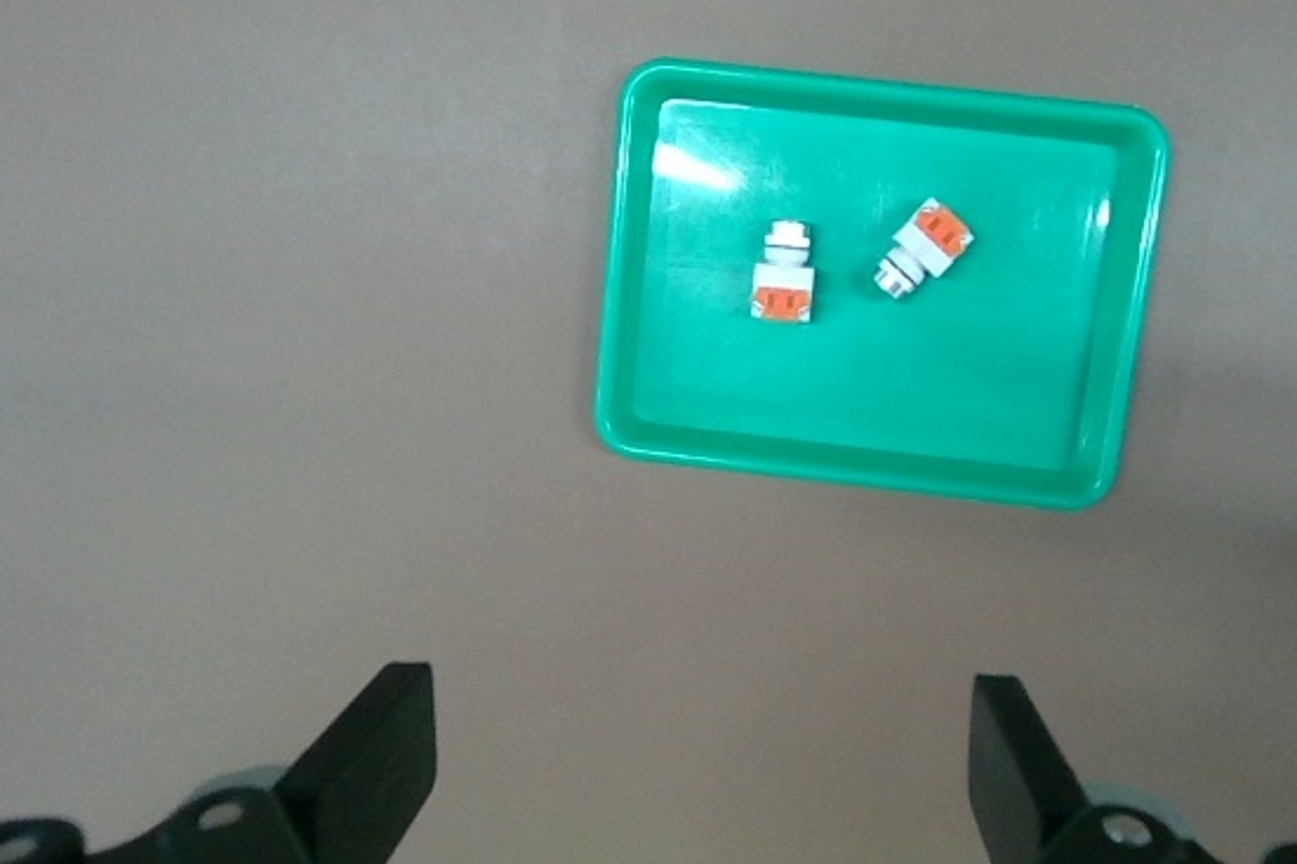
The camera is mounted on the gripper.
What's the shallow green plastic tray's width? 33.6 cm.
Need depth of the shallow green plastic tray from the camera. 60.1 cm.
